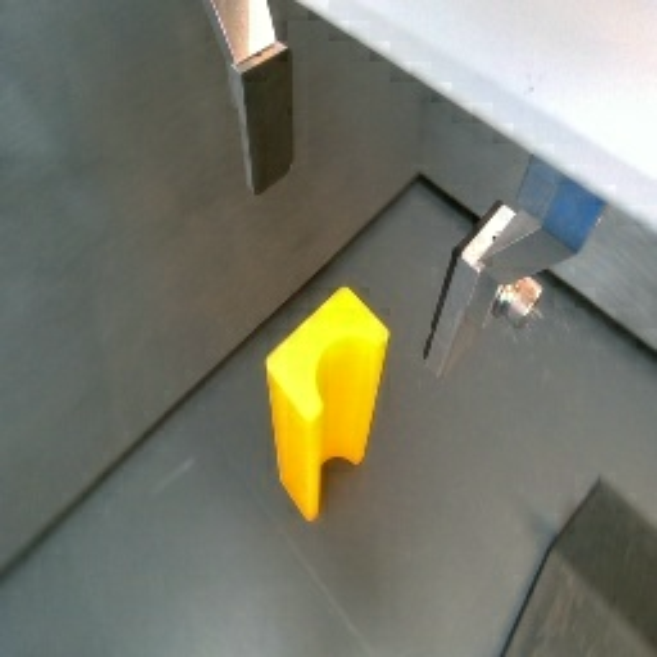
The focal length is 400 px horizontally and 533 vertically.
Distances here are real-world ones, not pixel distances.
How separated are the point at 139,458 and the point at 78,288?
86 mm

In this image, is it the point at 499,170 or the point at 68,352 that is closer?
the point at 68,352

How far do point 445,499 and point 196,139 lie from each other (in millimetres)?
232

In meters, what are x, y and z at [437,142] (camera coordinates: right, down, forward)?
(0.106, -0.129, 0.363)

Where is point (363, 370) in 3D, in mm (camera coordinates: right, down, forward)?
(20, 14, 188)

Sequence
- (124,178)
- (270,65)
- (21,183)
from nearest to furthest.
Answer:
(270,65)
(21,183)
(124,178)

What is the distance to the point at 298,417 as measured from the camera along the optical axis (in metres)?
0.163

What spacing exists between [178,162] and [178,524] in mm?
167

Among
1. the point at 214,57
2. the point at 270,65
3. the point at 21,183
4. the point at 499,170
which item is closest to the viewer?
the point at 270,65

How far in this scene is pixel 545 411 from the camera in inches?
10.76

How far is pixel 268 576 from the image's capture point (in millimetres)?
224

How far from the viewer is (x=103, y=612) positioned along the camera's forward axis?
8.41 inches

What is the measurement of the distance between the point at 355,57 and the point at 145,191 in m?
0.188

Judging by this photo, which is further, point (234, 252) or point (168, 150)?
point (234, 252)

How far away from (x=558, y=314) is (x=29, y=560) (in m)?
0.376

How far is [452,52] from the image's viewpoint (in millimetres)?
72

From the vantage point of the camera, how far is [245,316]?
0.284 m

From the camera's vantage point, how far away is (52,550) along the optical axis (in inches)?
8.93

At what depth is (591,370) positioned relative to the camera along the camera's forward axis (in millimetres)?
289

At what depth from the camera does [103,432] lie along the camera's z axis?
0.239 meters

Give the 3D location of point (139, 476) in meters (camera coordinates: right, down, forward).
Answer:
(-0.112, 0.067, 0.247)

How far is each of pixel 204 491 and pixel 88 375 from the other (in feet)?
0.278
